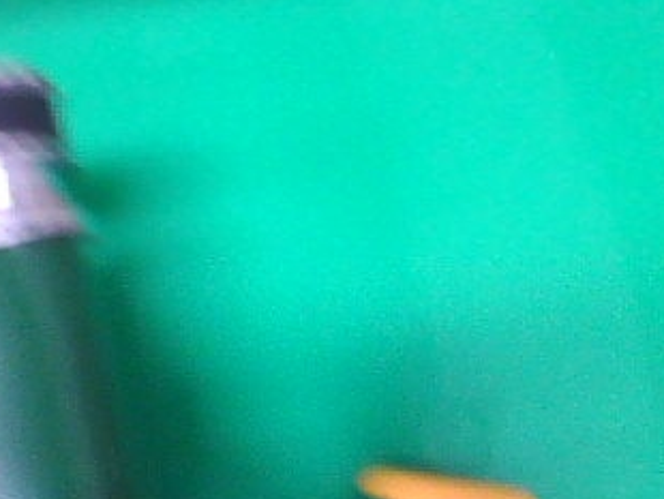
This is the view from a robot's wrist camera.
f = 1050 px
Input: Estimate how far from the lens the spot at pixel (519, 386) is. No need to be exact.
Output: Approximately 25 centimetres.
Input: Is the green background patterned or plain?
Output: Plain, with no clear pattern
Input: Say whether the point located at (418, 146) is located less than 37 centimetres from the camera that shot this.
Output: Yes.
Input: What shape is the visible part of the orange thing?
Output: It is long and narrow with a rounded end.
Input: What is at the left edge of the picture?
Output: A blurry dark cylinder-like object with a greyish top
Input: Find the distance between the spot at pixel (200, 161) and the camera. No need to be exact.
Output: Approximately 25 centimetres.
